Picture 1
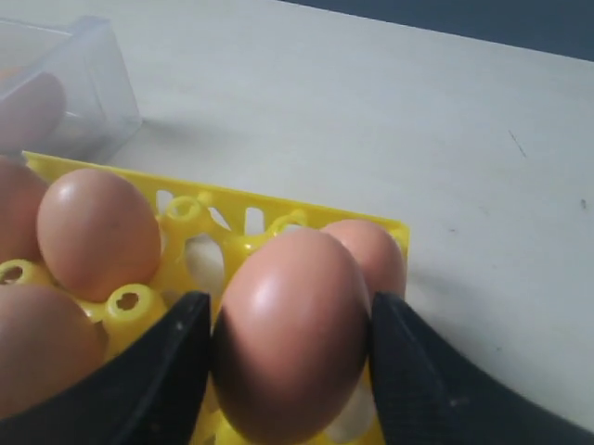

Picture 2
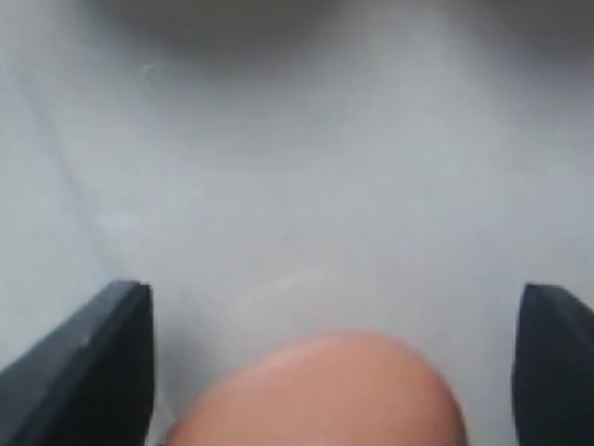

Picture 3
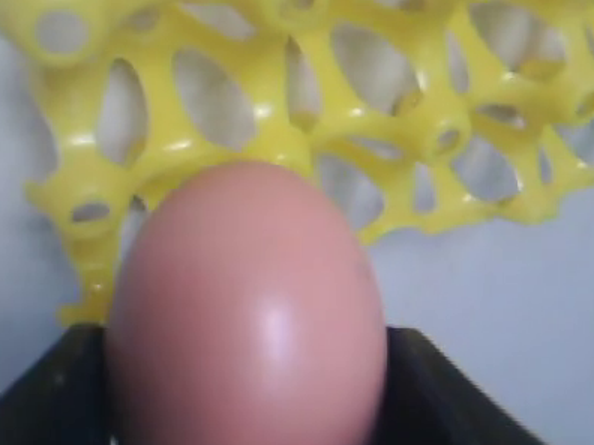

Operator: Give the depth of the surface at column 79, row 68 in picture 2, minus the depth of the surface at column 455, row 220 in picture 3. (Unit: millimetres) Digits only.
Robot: -118
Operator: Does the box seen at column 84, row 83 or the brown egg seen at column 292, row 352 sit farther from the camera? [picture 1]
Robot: box
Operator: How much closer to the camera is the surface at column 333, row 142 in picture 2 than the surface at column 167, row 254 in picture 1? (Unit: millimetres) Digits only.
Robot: 46
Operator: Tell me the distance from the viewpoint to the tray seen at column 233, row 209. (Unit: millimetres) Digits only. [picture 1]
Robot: 216
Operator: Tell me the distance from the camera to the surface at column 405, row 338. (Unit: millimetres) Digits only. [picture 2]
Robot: 145
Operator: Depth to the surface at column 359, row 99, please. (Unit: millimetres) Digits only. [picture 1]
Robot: 340
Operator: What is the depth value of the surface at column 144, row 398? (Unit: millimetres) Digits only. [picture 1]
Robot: 70
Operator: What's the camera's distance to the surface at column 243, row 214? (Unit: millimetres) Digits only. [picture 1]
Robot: 216
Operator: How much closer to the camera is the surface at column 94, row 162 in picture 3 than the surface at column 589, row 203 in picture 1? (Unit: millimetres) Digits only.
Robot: 101
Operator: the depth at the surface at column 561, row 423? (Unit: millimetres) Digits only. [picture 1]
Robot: 66
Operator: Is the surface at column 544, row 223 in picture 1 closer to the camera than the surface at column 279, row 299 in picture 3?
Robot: No.
